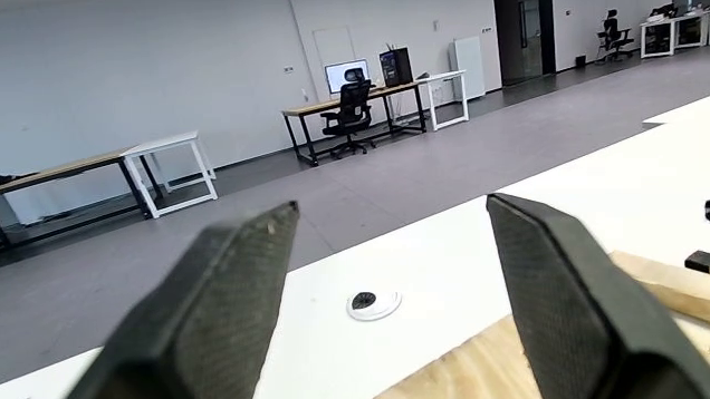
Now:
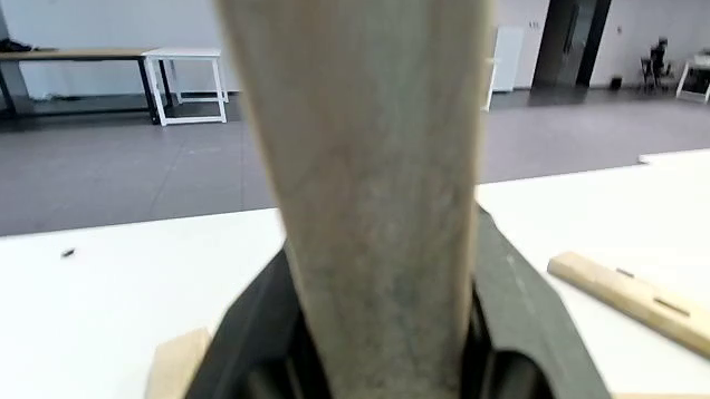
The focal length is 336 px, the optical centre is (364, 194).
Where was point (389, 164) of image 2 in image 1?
moved
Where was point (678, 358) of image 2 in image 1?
out of view
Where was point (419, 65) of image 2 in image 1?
moved
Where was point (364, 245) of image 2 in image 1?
moved
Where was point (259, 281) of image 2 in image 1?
on the gripper
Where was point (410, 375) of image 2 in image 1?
out of view
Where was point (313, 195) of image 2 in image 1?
moved
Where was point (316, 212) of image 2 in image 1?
moved
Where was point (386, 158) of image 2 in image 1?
out of view
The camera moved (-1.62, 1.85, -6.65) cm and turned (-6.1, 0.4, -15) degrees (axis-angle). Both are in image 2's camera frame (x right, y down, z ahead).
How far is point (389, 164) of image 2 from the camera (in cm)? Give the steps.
Match in image 1: it moved, so can't triangulate
Depth ≈ 4.6 cm
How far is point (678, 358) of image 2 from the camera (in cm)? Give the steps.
Match in image 1: out of view, so can't triangulate
Depth ≈ 26.4 cm
